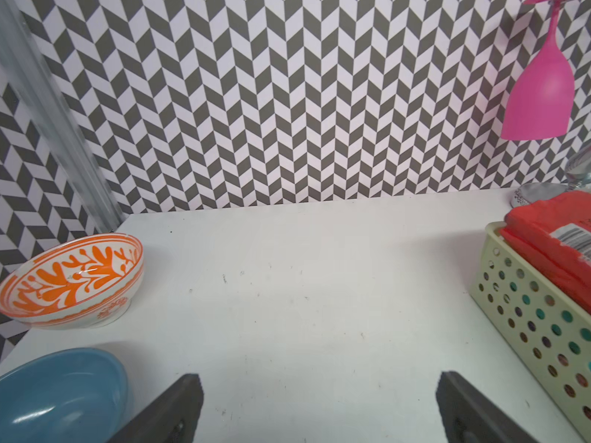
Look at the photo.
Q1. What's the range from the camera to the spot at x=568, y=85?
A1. Approx. 34.4cm.

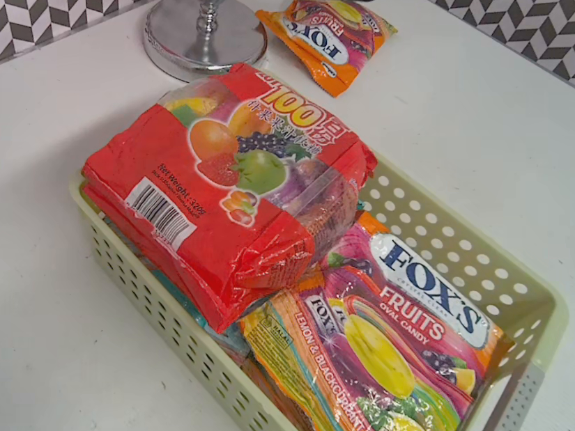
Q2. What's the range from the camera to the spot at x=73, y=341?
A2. Approx. 32.8cm.

